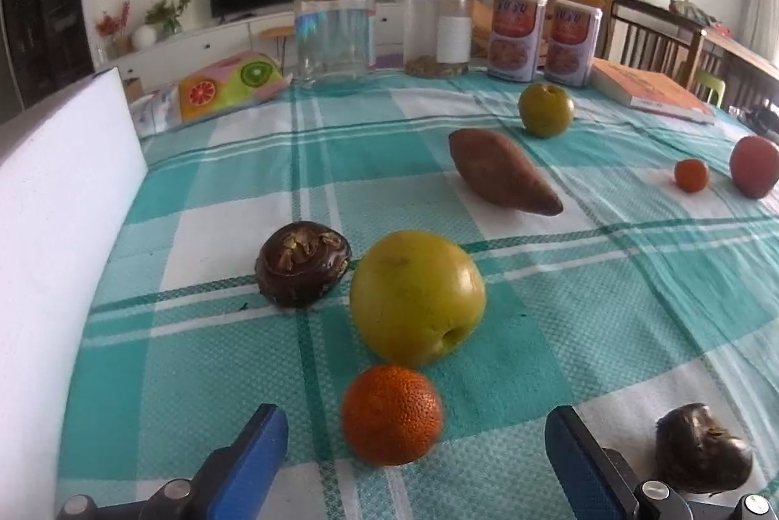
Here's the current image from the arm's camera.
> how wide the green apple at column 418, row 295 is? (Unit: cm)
Approx. 4.7 cm
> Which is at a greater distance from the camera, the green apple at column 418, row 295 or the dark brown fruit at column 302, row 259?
The dark brown fruit
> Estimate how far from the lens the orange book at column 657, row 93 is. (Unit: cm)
Approx. 41.0 cm
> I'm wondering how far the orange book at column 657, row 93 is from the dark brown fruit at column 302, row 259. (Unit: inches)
Approx. 21.1 in
